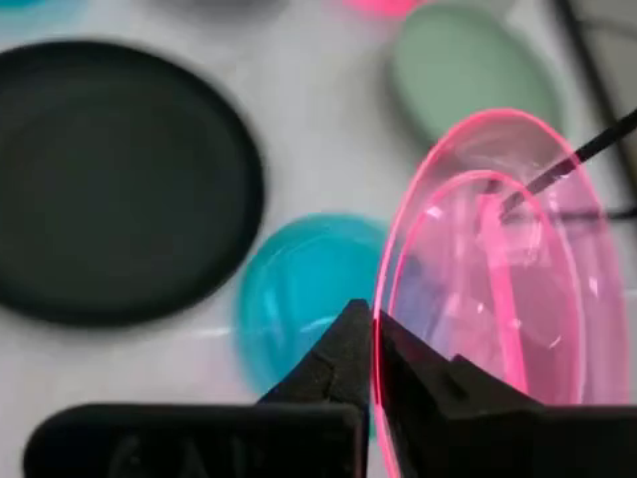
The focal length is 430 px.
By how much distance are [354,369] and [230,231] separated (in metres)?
0.234

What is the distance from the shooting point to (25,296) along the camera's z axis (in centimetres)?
23.9

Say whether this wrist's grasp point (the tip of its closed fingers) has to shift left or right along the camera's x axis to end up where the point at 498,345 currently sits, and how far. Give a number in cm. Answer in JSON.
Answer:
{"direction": "right", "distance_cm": 4.4}

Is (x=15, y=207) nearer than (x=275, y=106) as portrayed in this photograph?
Yes

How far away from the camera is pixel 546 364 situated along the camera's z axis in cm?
13.7

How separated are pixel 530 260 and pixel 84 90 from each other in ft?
0.979

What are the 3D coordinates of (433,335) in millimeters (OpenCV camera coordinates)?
(34, 28, 126)

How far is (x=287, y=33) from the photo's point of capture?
39.0 cm

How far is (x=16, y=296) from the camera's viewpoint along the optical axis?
0.237m

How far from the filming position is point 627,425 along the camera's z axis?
35 mm

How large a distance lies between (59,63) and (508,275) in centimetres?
30.6

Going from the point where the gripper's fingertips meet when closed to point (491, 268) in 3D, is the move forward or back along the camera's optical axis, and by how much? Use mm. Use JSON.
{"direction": "forward", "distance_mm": 27}

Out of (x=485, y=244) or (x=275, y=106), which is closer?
(x=485, y=244)

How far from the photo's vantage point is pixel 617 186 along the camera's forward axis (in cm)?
47.7

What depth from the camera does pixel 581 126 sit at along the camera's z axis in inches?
19.42

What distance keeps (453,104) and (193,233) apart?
0.293m

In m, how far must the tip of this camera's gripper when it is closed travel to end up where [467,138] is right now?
0.066

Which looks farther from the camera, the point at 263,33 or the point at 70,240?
the point at 263,33

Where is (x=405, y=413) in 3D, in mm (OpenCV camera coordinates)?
(15, 30, 74)

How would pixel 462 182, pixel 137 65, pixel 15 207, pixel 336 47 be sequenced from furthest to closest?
1. pixel 336 47
2. pixel 137 65
3. pixel 15 207
4. pixel 462 182

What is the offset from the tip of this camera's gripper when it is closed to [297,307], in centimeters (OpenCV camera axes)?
(-2.6, 2.9, 19.4)

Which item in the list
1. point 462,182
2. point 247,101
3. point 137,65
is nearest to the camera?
point 462,182

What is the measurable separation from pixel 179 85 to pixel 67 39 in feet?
0.246

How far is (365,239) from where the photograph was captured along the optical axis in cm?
33.6

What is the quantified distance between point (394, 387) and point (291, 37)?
37.5 centimetres

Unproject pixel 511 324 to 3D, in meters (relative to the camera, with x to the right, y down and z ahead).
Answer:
(0.061, 0.027, 0.135)

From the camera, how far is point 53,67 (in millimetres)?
285
